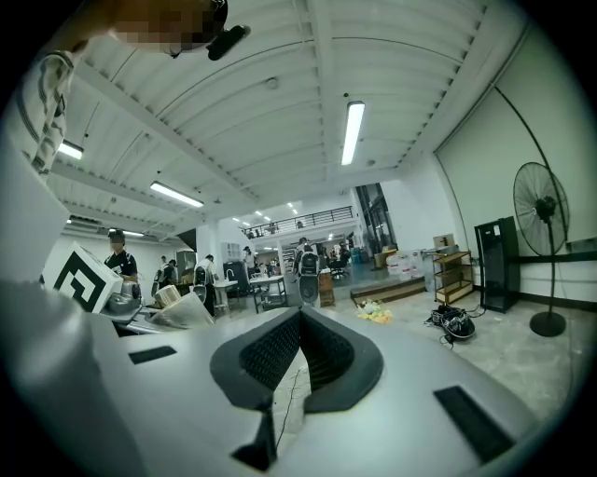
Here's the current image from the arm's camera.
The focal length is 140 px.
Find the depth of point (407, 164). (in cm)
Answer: 252.8
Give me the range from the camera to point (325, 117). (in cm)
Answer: 148.7
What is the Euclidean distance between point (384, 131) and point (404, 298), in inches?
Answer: 116.0
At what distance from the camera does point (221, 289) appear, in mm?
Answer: 2932
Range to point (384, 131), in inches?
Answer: 70.6
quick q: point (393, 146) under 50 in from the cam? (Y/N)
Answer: N
